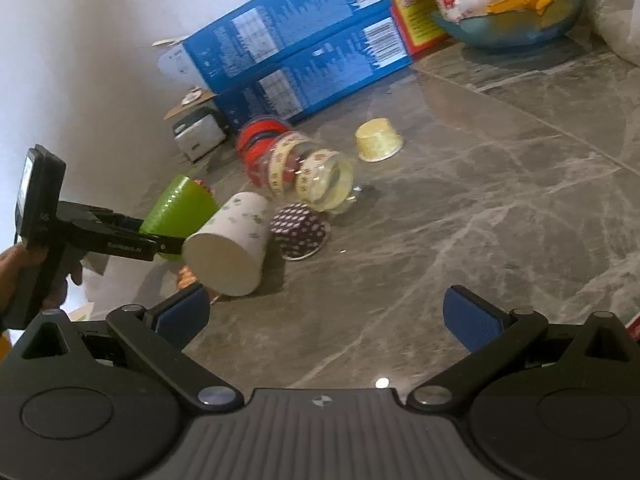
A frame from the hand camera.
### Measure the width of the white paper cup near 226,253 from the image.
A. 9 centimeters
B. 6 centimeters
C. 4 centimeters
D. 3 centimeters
B.

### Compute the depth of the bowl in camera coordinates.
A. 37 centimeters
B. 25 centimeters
A.

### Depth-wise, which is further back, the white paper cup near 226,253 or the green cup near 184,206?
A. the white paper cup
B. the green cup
B.

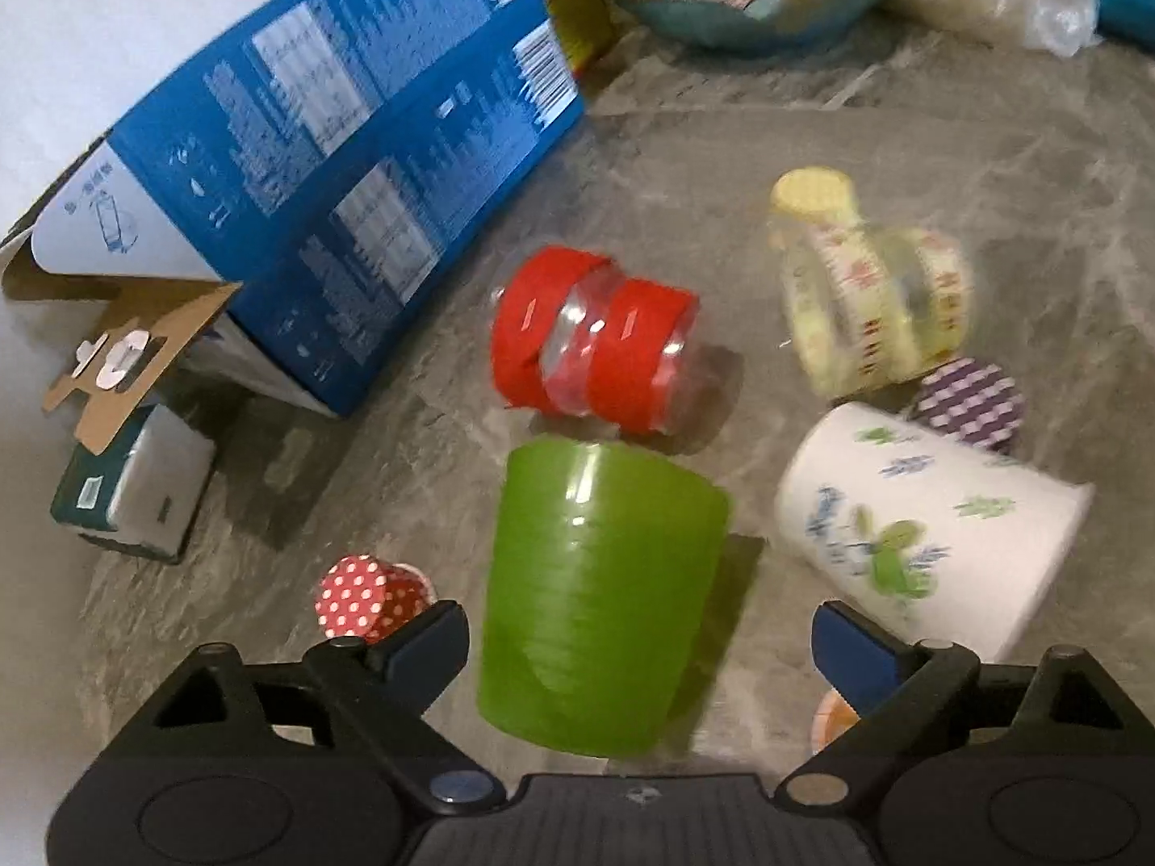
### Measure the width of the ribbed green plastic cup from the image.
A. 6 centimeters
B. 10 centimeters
A.

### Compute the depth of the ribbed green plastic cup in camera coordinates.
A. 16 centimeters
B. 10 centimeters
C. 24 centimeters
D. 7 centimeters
A.

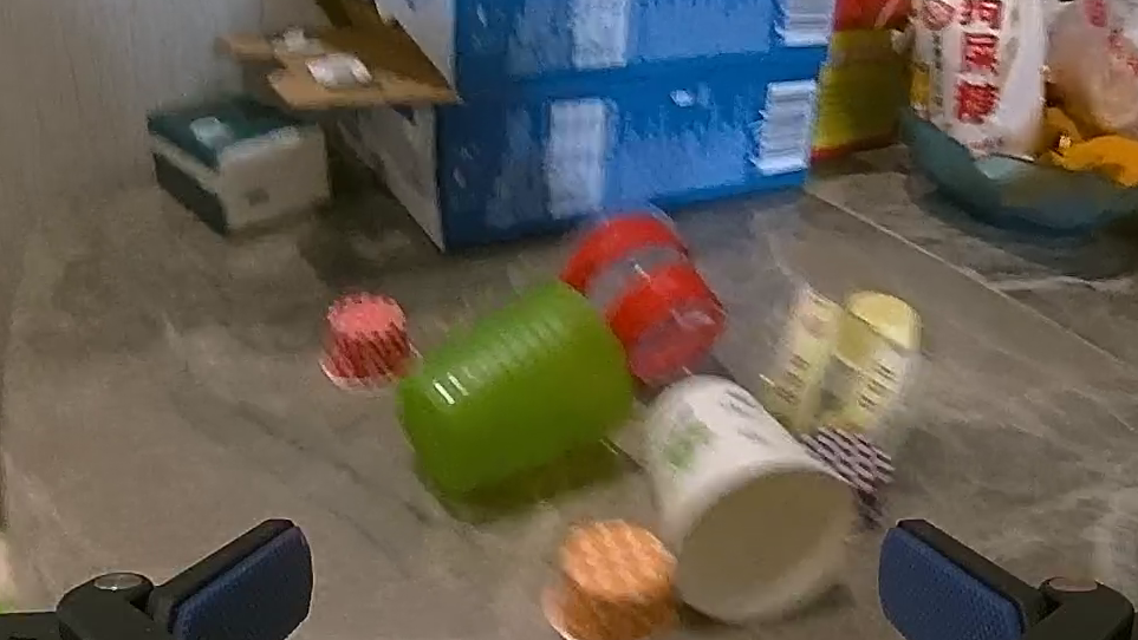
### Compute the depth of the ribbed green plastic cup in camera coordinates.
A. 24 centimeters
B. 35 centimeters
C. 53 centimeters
B.

